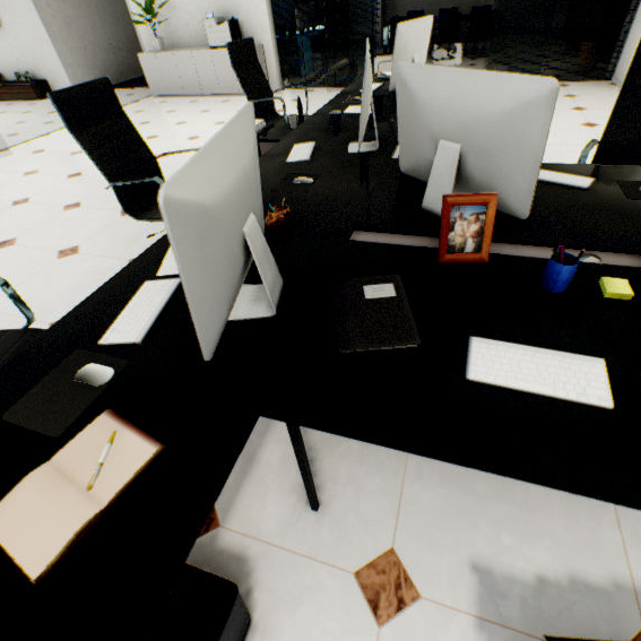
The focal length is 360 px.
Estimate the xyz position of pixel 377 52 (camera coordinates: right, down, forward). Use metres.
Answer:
(1.68, -7.90, 10.38)

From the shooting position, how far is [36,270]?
294 cm

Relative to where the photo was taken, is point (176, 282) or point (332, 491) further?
point (332, 491)

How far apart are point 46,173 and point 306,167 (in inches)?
177

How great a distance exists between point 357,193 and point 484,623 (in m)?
1.68

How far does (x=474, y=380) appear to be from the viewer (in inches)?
34.4

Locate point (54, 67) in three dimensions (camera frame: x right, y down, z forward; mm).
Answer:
(-6307, -6044, 8663)

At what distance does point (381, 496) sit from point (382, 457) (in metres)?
0.16

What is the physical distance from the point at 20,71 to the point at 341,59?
8.16 m

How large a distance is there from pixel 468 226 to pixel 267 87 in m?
3.74

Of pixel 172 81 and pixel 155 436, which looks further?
pixel 172 81

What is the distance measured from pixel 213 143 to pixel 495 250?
40.1 inches

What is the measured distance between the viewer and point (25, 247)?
3265 mm

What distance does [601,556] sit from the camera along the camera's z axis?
1.21 m

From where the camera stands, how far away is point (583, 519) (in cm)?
129

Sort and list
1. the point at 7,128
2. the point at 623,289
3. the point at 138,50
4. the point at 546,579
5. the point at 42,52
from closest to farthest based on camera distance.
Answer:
the point at 623,289 → the point at 546,579 → the point at 7,128 → the point at 42,52 → the point at 138,50

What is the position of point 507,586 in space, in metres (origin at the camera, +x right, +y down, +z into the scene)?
(0.61, 0.86, 1.18)

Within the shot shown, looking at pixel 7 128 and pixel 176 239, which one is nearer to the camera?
pixel 176 239

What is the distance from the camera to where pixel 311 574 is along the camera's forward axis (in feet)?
4.15

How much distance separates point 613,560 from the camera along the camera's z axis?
3.92 feet

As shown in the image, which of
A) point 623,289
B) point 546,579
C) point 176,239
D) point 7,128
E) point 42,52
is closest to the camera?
point 176,239

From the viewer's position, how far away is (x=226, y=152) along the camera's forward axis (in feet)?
2.79

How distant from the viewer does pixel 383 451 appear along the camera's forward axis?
1554 millimetres
